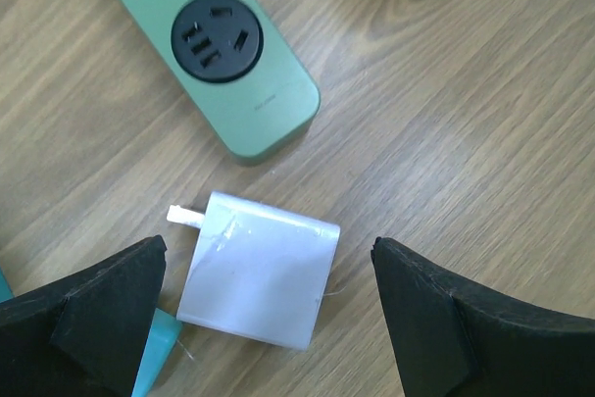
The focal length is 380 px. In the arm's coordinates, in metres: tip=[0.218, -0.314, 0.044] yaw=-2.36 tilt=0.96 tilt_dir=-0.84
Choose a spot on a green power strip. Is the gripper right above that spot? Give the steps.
Green power strip: pixel (227, 70)
Where the gripper would land: (268, 244)
Offset right in the image ≈ -0.017 m
Offset up in the image ≈ 0.069 m
Image right, in the arm's axes = (cos(yaw), sin(yaw)) = (cos(-2.36), sin(-2.36)) = (-0.710, -0.704)
Image up, in the arm's axes = (-sin(yaw), cos(yaw)) = (0.704, -0.710)
Move = offset right × image right + offset up × image up = -0.017 × (-0.710, -0.704) + 0.069 × (0.704, -0.710) = (0.061, -0.037) m
Target = tip + move = (0.218, -0.314) + (0.061, -0.037) = (0.279, -0.351) m
Length of the move = √(0.061² + (-0.037)²) = 0.071 m
Lined up (within 0.02 m)? 0.071 ≥ 0.02, so no
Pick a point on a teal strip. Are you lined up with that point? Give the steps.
Teal strip: pixel (154, 359)
Where the gripper would land: (268, 244)
Offset right in the image ≈ -0.046 m
Offset up in the image ≈ -0.045 m
Image right, in the arm's axes = (cos(yaw), sin(yaw)) = (cos(-2.36), sin(-2.36)) = (-0.710, -0.704)
Image up, in the arm's axes = (-sin(yaw), cos(yaw)) = (0.704, -0.710)
Move = offset right × image right + offset up × image up = -0.046 × (-0.710, -0.704) + (-0.045) × (0.704, -0.710) = (0.001, 0.064) m
Target = tip + move = (0.218, -0.314) + (0.001, 0.064) = (0.219, -0.250) m
Length of the move = √(0.001² + 0.064²) = 0.064 m
Lined up (within 0.02 m)? 0.064 ≥ 0.02, so no
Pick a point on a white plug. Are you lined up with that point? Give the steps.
White plug: pixel (260, 280)
Where the gripper would land: (268, 244)
Offset right in the image ≈ -0.003 m
Offset up in the image ≈ -0.015 m
Image right, in the arm's axes = (cos(yaw), sin(yaw)) = (cos(-2.36), sin(-2.36)) = (-0.710, -0.704)
Image up, in the arm's axes = (-sin(yaw), cos(yaw)) = (0.704, -0.710)
Move = offset right × image right + offset up × image up = -0.003 × (-0.710, -0.704) + (-0.015) × (0.704, -0.710) = (-0.008, 0.013) m
Target = tip + move = (0.218, -0.314) + (-0.008, 0.013) = (0.210, -0.301) m
Length of the move = √((-0.008)² + 0.013²) = 0.015 m
Lined up (within 0.02 m)? 0.015 < 0.02, so yes
